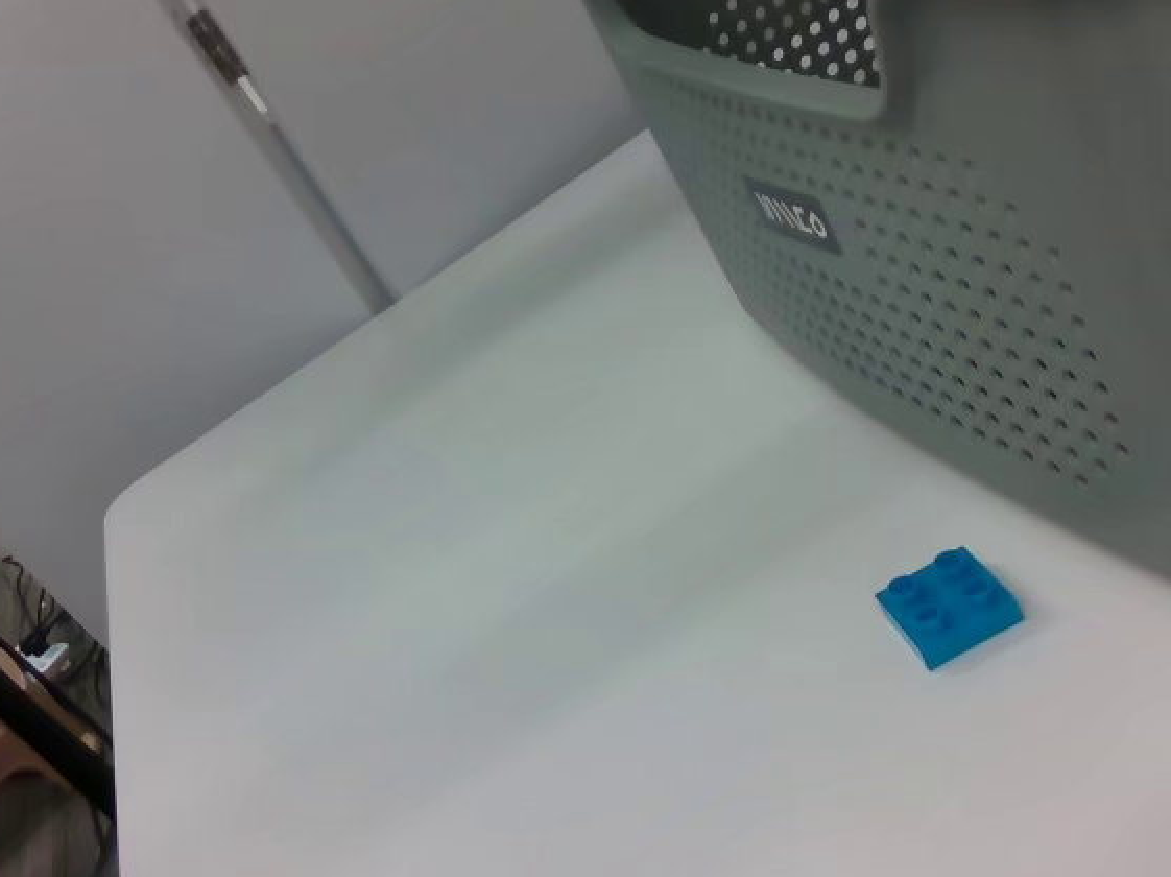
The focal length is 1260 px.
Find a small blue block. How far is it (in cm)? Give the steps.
Pixel: (946, 606)
Edge pixels: (902, 630), (997, 578)
Size in the image = sqrt((997 - 902)**2 + (630 - 578)**2) = 108 px
Real size ~ 3.1 cm
Distance from the camera = focal length * real size / size in the image = 1260 * 3.1 / 108 = 36.2 cm
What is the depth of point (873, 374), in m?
0.422
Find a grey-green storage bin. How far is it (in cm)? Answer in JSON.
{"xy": [917, 149], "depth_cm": 30.1}
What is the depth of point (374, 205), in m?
0.812
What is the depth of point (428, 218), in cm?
82.7
